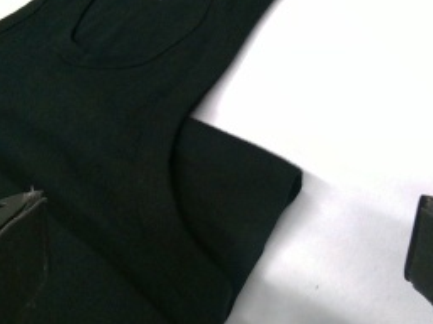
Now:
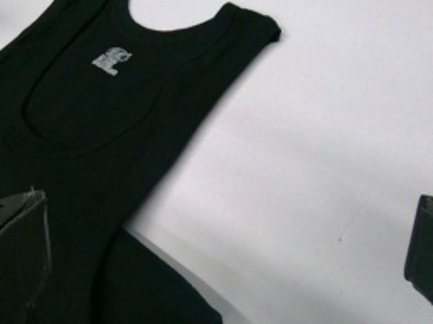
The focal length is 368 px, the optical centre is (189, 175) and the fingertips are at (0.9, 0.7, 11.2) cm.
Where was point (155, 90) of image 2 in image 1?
[205, 3]
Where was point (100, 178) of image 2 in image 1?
[160, 78]
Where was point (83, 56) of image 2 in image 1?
out of view
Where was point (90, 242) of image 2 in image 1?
[158, 130]
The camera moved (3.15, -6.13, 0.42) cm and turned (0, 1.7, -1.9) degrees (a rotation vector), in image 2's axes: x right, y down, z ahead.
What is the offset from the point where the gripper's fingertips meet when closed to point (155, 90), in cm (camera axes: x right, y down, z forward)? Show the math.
Same point in image 1: (205, 3)
Lens distortion: small
With the camera's turn undone = (205, 3) rotated by (0, -1.7, 1.9) degrees = (200, 4)
Disparity in y = 4 − 90 = -86 px
Pixels from centre = 4 − 175 = -171 px
Depth = (focal length × move down − pixels from centre × move ahead) ÷ disparity = (368 × (-6.13) − (-171) × 0.42) ÷ (-86) = (-2255.84 − (-71.82)) ÷ (-86) = -2184.02 ÷ (-86) = 25.4 cm
Right of the camera = (x − centre x) × depth ÷ focal length = (155 − 189) × 25.4 ÷ 368 = -2.3 cm
Down from the camera = (y − centre y) × depth ÷ focal length = (90 − 175) × 25.4 ÷ 368 = -5.9 cm
From the fingertips = (right, down, depth) − fingertips = (-2.3, -5.9, 25.4) − (0.9, 0.7, 11.2) = (-3.2, -6.6, 14.2) cm
Would closing now pinch that exact spot? no
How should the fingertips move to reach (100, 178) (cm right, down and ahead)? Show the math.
Same point in image 1: (160, 78)
Lens distortion: small
With the camera's turn undone = (160, 78) rotated by (0, -1.7, 1.9) degrees = (152, 77)
Disparity in y = 77 − 178 = -101 px
Pixels from centre = 77 − 175 = -98 px
Depth = (focal length × move down − pixels from centre × move ahead) ÷ disparity = (368 × (-6.13) − (-98) × 0.42) ÷ (-101) = (-2255.84 − (-41.16)) ÷ (-101) = -2214.68 ÷ (-101) = 21.9 cm
Right of the camera = (x − centre x) × depth ÷ focal length = (100 − 189) × 21.9 ÷ 368 = -5.3 cm
Down from the camera = (y − centre y) × depth ÷ focal length = (178 − 175) × 21.9 ÷ 368 = 0.2 cm
From the fingertips = (right, down, depth) − fingertips = (-5.3, 0.2, 21.9) − (0.9, 0.7, 11.2) = (-6.2, -0.5, 10.7) cm
Would closing now pinch that exact spot? no
